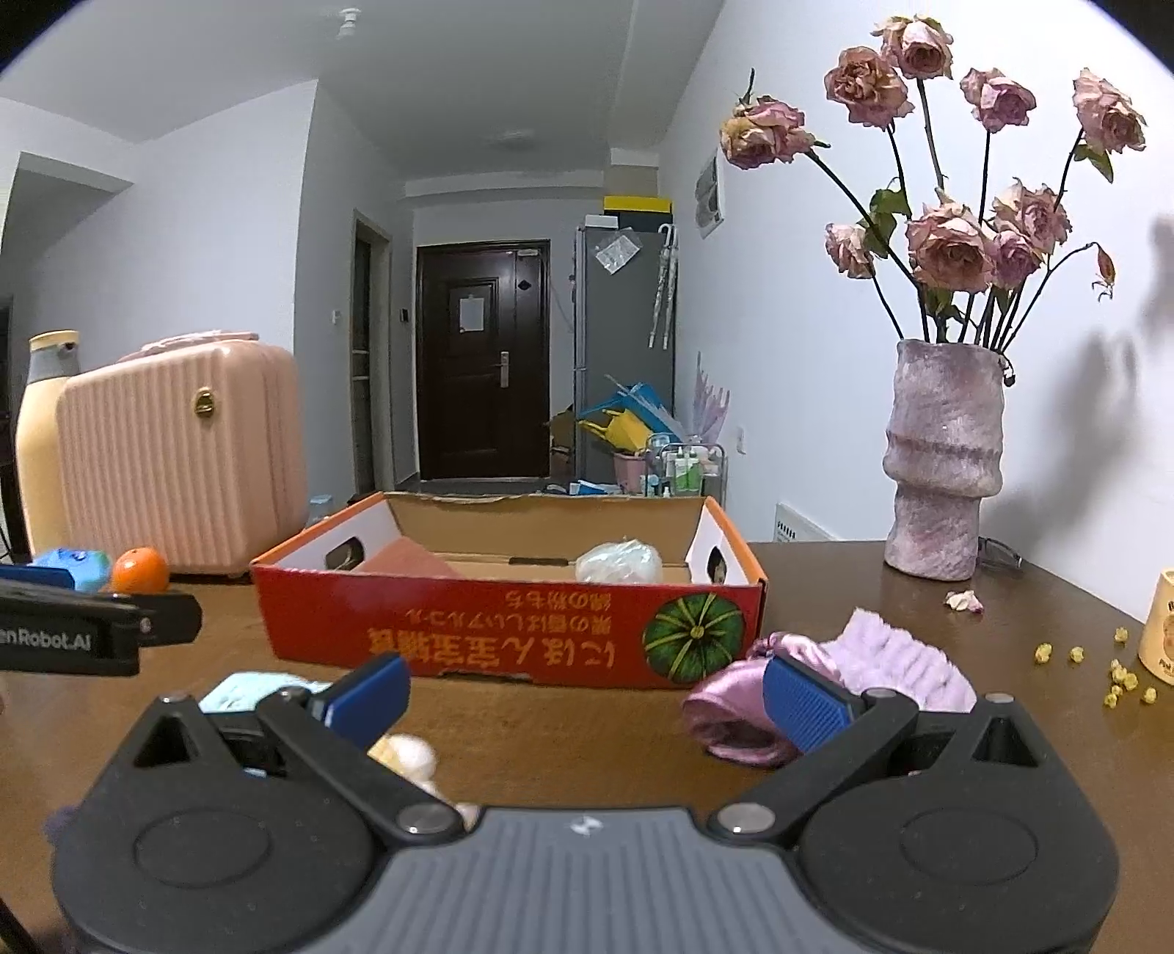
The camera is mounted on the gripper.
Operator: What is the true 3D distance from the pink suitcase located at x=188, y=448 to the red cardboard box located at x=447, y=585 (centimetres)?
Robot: 34.0
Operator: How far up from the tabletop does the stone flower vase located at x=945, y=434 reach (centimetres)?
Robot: 22.9
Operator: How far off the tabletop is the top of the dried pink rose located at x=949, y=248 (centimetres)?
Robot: 33.0
